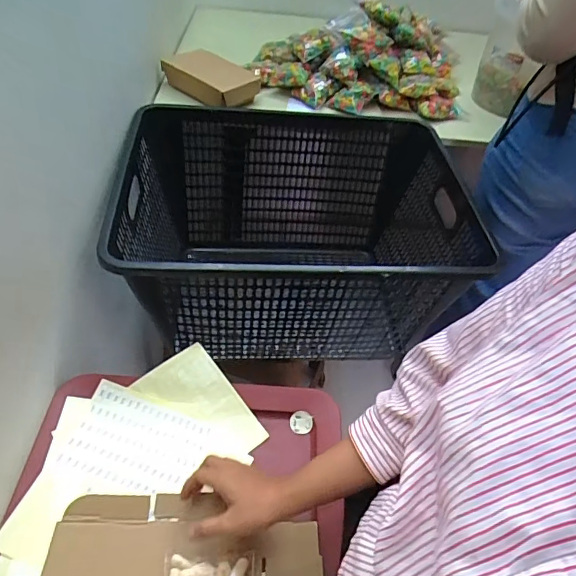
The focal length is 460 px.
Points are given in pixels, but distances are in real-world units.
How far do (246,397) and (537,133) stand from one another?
0.608 meters

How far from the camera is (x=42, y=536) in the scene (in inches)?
19.21

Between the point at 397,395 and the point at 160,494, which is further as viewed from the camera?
the point at 160,494

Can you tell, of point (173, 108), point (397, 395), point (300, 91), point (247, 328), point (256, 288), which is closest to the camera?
point (397, 395)

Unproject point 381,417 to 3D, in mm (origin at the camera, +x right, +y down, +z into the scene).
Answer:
(85, 118, 414)

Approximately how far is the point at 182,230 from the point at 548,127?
706mm

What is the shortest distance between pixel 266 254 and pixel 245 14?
799 millimetres

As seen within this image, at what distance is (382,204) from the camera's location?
3.328 feet

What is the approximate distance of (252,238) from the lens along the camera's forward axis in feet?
3.473

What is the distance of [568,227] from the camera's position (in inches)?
28.83

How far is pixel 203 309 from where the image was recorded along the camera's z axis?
2.214ft

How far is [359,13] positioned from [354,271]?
2.154 feet

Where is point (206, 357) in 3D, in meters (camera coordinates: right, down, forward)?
(-0.113, 0.096, 0.631)

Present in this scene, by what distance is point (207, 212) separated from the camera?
3.292 feet

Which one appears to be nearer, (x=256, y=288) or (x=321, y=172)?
(x=256, y=288)

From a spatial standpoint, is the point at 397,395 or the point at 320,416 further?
the point at 320,416

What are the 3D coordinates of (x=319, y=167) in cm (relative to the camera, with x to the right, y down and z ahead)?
(6.7, -25.4, 96.3)

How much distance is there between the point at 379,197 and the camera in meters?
1.001

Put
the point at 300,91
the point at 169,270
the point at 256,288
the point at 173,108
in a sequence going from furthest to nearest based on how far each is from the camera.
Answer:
the point at 300,91
the point at 173,108
the point at 256,288
the point at 169,270

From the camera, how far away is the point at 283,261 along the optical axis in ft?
3.576

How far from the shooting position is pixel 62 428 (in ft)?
1.844

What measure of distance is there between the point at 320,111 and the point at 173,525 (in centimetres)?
77.6

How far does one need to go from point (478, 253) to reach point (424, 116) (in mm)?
384
